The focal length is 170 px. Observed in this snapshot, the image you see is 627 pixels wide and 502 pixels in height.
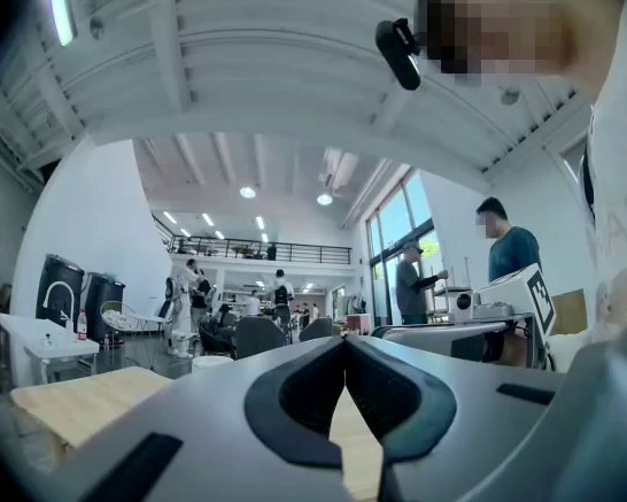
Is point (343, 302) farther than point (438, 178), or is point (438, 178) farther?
point (343, 302)

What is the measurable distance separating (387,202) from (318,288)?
4.311 meters

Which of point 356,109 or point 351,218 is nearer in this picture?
point 356,109

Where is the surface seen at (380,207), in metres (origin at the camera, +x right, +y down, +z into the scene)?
(2.413, -1.601, 5.869)

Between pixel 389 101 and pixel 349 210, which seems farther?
pixel 349 210

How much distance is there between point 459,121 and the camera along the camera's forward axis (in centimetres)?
122.1

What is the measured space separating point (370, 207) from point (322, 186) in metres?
1.985

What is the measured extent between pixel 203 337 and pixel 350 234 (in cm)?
643.4

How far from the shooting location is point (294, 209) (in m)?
7.020

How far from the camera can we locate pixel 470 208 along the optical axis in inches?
85.24

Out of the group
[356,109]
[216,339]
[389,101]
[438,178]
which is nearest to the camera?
[389,101]

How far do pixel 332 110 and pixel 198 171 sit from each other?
21.433 ft

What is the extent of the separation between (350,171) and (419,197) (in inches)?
95.20

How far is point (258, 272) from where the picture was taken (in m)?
6.191

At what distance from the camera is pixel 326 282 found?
274.89 inches

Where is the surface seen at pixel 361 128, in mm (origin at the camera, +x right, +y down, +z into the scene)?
(441, -1226, 1459)

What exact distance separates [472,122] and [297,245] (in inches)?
244.84

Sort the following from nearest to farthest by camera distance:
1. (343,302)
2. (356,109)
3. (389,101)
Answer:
(389,101) → (356,109) → (343,302)

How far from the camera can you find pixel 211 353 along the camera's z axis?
175.6cm

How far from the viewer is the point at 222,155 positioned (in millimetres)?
5211

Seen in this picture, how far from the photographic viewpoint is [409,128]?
4.870 ft

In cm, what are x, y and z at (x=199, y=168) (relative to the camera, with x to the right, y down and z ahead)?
(-441.8, -309.7, 577.1)

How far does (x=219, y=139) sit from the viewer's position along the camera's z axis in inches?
182.08
